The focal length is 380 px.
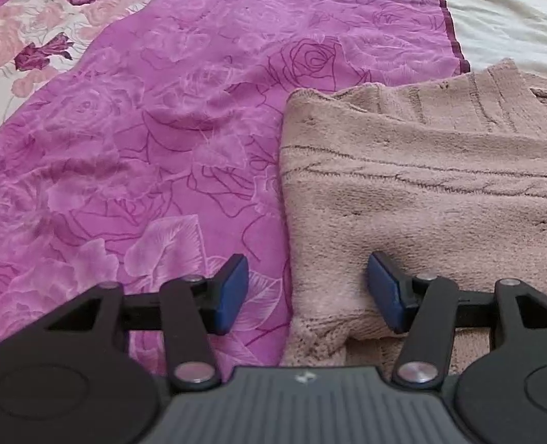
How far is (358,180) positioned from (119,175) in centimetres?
15.4

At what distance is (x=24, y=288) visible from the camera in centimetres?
18.6

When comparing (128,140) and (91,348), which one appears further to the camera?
(128,140)

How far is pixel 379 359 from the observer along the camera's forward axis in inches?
5.63

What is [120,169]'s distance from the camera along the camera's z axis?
24.0 cm

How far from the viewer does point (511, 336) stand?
6.5 centimetres

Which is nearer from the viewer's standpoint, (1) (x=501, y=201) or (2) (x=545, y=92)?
(1) (x=501, y=201)

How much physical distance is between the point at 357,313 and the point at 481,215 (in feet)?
0.263

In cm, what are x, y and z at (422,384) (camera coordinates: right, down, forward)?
(2.5, 2.9, 5.9)

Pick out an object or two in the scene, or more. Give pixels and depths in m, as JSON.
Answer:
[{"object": "pink knit cardigan", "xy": [481, 202], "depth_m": 0.169}, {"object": "magenta bedspread", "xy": [122, 162], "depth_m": 0.244}]

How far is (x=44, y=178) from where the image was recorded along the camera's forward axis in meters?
0.247

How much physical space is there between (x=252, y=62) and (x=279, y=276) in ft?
0.648

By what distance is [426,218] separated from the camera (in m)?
0.166

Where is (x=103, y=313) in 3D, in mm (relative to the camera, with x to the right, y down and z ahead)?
(-41, 23, 83)

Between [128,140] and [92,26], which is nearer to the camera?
[128,140]

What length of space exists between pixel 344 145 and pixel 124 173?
14.3 cm

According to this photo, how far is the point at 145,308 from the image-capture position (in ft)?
0.310

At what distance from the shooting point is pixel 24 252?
0.204m
